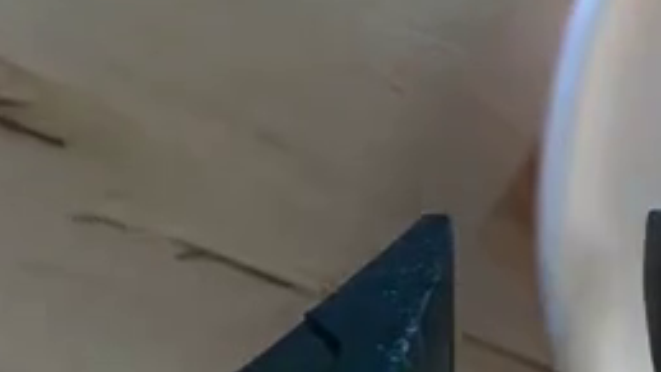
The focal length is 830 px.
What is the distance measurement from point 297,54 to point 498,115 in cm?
2.8

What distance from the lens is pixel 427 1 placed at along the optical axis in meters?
0.106

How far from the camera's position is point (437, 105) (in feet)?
0.367

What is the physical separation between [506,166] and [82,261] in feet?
0.202

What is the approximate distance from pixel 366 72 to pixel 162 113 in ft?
0.092

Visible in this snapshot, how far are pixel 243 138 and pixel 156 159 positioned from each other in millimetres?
12

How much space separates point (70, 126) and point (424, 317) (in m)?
0.063

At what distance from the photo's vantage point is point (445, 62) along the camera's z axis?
0.109 m

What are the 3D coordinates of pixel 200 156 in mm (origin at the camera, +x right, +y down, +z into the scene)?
(-17, -4, 118)

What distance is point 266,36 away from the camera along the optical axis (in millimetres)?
110

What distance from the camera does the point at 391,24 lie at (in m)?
0.108

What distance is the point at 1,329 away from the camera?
133mm

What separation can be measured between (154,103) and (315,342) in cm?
5.5

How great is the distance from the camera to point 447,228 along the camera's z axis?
0.099m

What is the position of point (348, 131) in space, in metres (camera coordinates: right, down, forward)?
(0.003, -0.008, 0.115)

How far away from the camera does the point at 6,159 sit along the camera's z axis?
0.121 metres

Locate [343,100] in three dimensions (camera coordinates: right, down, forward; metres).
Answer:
(0.002, -0.012, 0.113)

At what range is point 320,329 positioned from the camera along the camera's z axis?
0.074m
